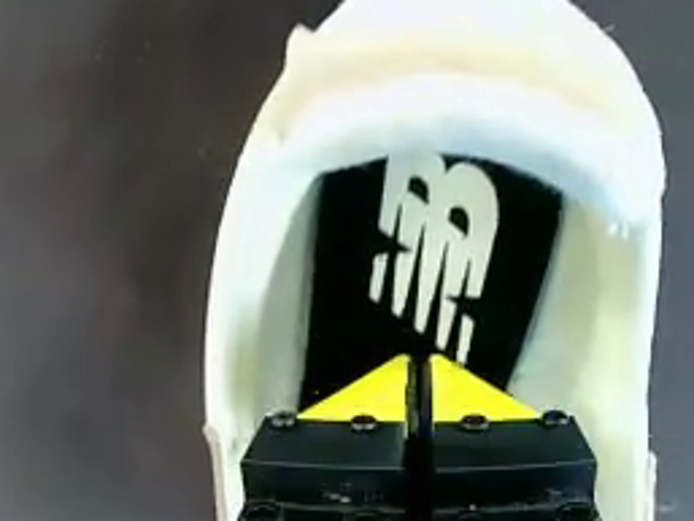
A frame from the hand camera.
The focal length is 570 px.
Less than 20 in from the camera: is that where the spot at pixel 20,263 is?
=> yes
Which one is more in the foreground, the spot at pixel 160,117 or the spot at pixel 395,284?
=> The spot at pixel 395,284.
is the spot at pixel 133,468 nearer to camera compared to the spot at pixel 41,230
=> no
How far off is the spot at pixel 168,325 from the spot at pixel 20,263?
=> About 2.8 in apart.
